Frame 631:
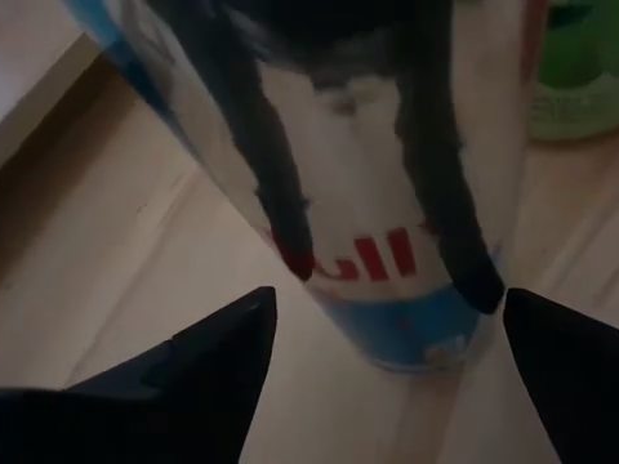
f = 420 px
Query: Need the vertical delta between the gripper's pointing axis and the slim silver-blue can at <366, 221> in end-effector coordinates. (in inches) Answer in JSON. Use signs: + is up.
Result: {"up_in": 1.4}
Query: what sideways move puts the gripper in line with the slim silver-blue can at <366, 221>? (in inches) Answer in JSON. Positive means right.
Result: {"right_in": -0.3}
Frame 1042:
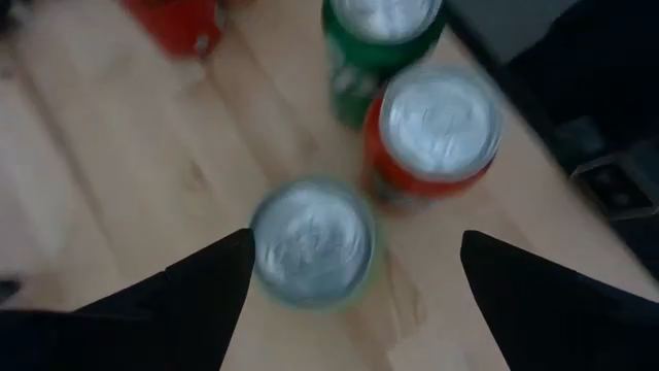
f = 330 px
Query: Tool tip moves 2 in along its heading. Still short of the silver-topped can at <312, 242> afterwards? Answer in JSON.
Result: {"answer": false}
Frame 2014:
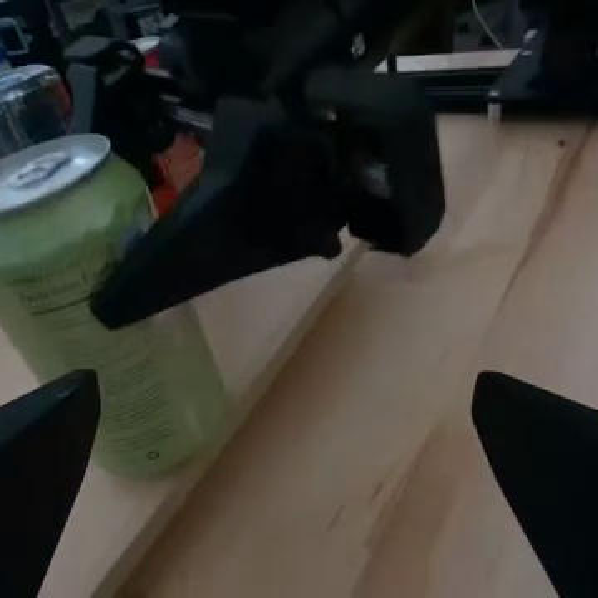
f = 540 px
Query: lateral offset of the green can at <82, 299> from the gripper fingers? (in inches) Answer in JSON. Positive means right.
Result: {"right_in": -2.4}
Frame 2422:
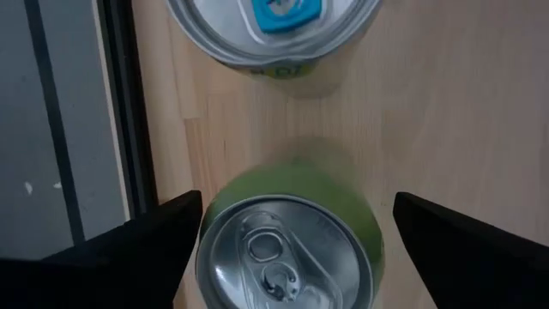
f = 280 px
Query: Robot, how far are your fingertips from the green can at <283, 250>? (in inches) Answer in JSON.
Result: {"answer_in": 1.2}
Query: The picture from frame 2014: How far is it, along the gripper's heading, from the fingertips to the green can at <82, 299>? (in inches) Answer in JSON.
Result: {"answer_in": 2.3}
